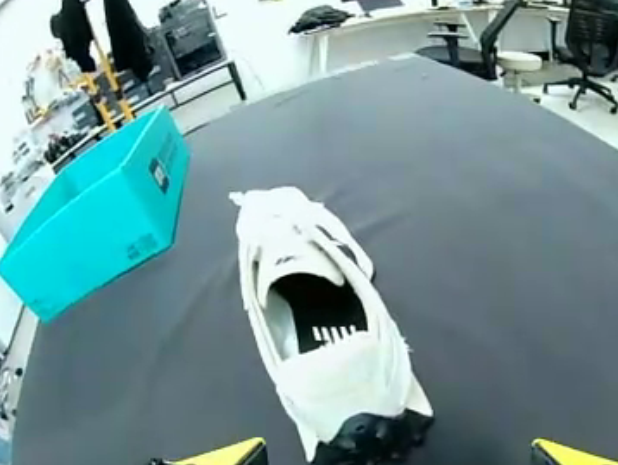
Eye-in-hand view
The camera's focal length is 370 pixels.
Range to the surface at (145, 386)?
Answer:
32.1 centimeters.
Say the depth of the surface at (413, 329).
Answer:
Its depth is about 27.5 centimeters.
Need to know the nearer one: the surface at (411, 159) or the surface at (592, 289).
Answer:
The surface at (592, 289).
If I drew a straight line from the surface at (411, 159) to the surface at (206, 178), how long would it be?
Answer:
approx 36.3 centimeters
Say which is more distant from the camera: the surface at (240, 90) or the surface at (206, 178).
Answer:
The surface at (240, 90) is more distant.
